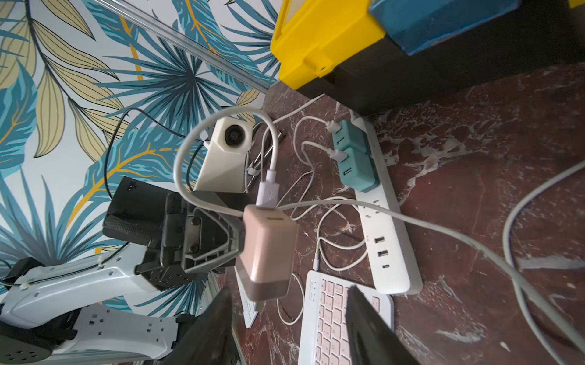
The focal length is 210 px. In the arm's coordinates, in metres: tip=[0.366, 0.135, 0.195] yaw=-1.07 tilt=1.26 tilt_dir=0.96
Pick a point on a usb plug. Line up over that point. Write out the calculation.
Usb plug: pixel (268, 190)
Going straight down, the gripper lands at: (452, 307)
Offset right in the picture: about -0.032 m
Offset up in the picture: about 0.068 m
Picture right, in the arm's axes = (cos(yaw), sin(yaw)) = (cos(-1.07), sin(-1.07)) = (0.480, -0.877)
Picture up, in the arm's axes = (-sin(yaw), cos(yaw)) = (0.877, 0.480)
Move = offset right * picture right + offset up * picture up = -0.032 * (0.480, -0.877) + 0.068 * (0.877, 0.480) = (0.044, 0.061) m
Goal = tip + move = (0.366, 0.135) + (0.044, 0.061) = (0.410, 0.196) m
Length of the move = sqrt(0.044^2 + 0.061^2) = 0.075 m
Already lined up (within 0.02 m)? 0.075 >= 0.02, so no
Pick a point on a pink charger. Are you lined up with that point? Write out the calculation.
Pink charger: pixel (268, 250)
Going straight down, the gripper lands at: (452, 307)
Offset right in the picture: about -0.021 m
Offset up in the picture: about 0.024 m
Picture right, in the arm's axes = (cos(yaw), sin(yaw)) = (cos(-1.07), sin(-1.07)) = (0.480, -0.877)
Picture up, in the arm's axes = (-sin(yaw), cos(yaw)) = (0.877, 0.480)
Move = offset right * picture right + offset up * picture up = -0.021 * (0.480, -0.877) + 0.024 * (0.877, 0.480) = (0.011, 0.030) m
Goal = tip + move = (0.366, 0.135) + (0.011, 0.030) = (0.377, 0.165) m
Length of the move = sqrt(0.011^2 + 0.030^2) = 0.032 m
Lined up (within 0.02 m)? 0.032 >= 0.02, so no
